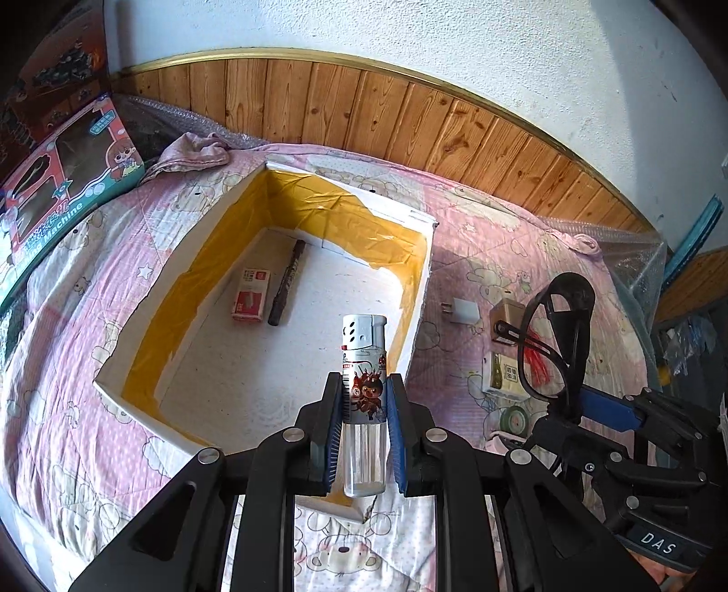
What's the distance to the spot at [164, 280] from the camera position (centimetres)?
Approximately 20.3 cm.
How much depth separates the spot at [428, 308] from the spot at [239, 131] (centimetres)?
9.7 cm more distance.
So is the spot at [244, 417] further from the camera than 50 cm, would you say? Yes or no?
no
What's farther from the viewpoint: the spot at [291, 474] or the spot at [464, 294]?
The spot at [464, 294] is further away.
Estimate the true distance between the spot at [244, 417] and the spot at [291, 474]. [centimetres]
roughly 22.8 cm
